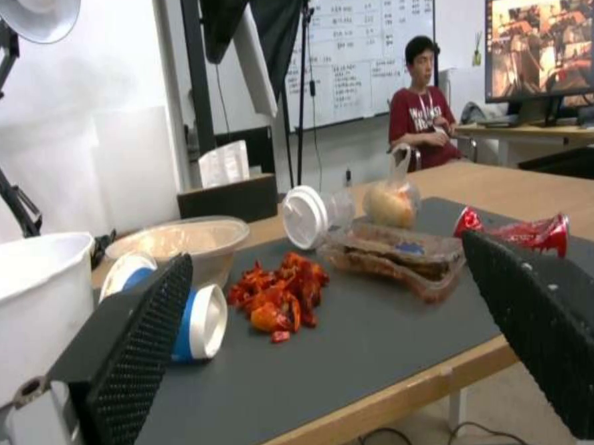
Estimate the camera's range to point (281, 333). 34.2cm
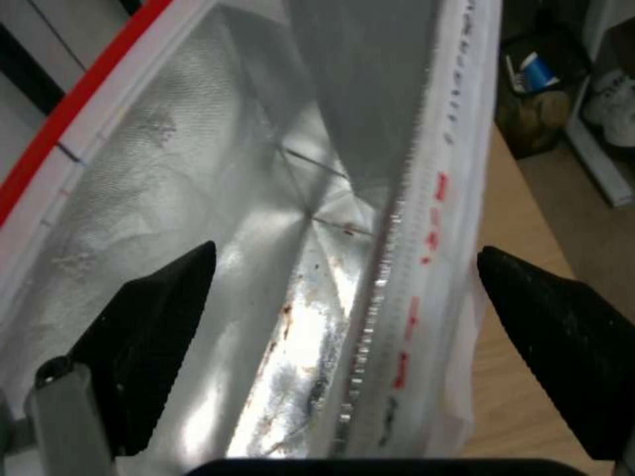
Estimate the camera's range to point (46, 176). 16.6cm
